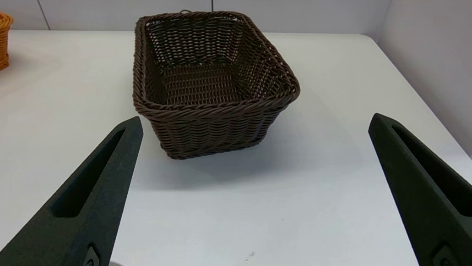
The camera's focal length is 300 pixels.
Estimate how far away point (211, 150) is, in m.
0.389
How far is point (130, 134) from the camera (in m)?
0.107
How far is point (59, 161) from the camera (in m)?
0.389
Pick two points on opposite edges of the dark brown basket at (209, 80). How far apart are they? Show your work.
Actual size ≈ 20.0 cm
Opposite edges: (132, 92), (290, 69)
Size in the image = √((290 - 132)² + (92 - 69)²) = 160 px
